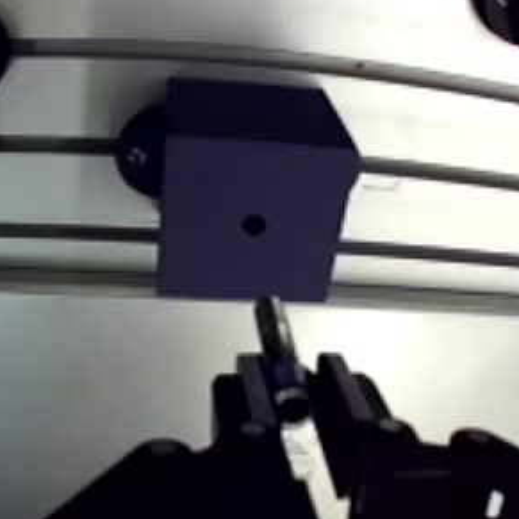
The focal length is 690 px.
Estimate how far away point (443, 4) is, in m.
0.28
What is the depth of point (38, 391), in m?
0.41
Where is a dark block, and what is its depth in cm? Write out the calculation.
Position in the image: (263, 161)
Edge pixels: (165, 186), (347, 196)
Size in pixels = sqrt((347 - 165)**2 + (196 - 186)**2) = 182 px
Actual size ~ 7.2 cm
Depth = focal length * actual size / size in pixels = 690 * 7.2 / 182 = 27.3 cm
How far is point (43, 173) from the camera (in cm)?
33.5
